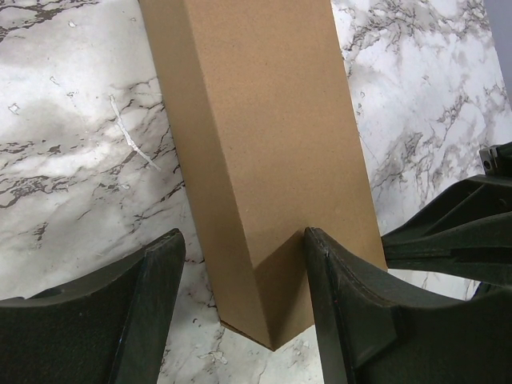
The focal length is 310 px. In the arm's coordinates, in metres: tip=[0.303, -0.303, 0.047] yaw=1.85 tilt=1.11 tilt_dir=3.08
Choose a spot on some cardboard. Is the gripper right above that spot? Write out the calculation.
Cardboard: at (251, 74)
Spot straight below the gripper: (243, 235)
Error right in the picture: about -0.008 m (measured parallel to the ground, though from here the point appears right of the landing spot)
Error up in the picture: about 0.070 m
Picture right, in the arm's axes = (cos(yaw), sin(yaw)) = (cos(1.85), sin(1.85)) = (-0.276, 0.961)
Picture up, in the arm's axes = (-sin(yaw), cos(yaw)) = (-0.961, -0.276)
Move = error right * picture right + error up * picture up = -0.008 * (-0.276, 0.961) + 0.070 * (-0.961, -0.276) = (-0.065, -0.027) m
Goal = tip + move = (0.303, -0.303) + (-0.065, -0.027) = (0.238, -0.330) m
Length of the move = sqrt((-0.065)^2 + (-0.027)^2) = 0.070 m
Lined up (within 0.02 m)? 0.070 >= 0.02, so no
